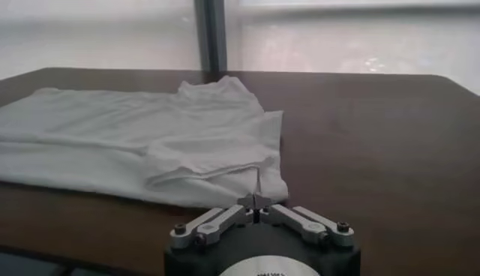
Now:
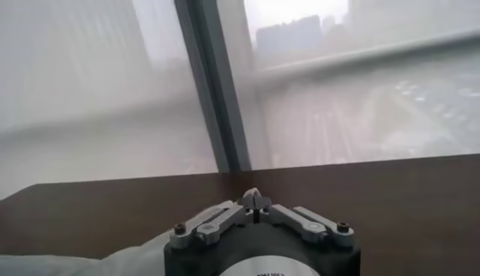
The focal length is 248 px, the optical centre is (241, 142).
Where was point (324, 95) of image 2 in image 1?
[288, 30]
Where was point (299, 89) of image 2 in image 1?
[272, 23]
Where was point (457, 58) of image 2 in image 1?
[376, 19]
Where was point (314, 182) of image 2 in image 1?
[270, 77]
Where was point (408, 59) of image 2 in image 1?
[348, 13]
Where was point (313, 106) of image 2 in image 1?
[280, 37]
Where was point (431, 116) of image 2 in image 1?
[355, 58]
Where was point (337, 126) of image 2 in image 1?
[294, 56]
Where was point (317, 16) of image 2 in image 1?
out of view
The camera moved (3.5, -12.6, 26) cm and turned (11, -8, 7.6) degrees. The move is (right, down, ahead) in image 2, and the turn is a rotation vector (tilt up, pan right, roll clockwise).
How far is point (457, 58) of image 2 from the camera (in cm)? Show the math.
Match in image 1: (376, 19)
Lens distortion: small
Corrected for the turn = (376, 19) rotated by (-11, 8, -7.6) degrees = (396, 48)
Disparity in x = 396 − 457 = -61 px
Pixels from centre = 396 − 241 = 155 px
Depth = (focal length × move right − pixels from centre × move ahead) / disparity = (248 × 3.5 − 155 × 26) / (-61) = (868 − 4030) / (-61) = -3162 / (-61) = 51.8 cm
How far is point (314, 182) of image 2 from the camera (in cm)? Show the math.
Match in image 1: (270, 77)
Lens distortion: small
Corrected for the turn = (270, 77) rotated by (-11, 8, -7.6) degrees = (299, 120)
Disparity in y = 120 − 182 = -62 px
Pixels from centre = 120 − 142 = -22 px
Depth = (focal length × move down − pixels from centre × move ahead) / disparity = (248 × (-12.6) − (-22) × 26) / (-62) = (-3124.8 − (-572)) / (-62) = -2552.8 / (-62) = 41.2 cm
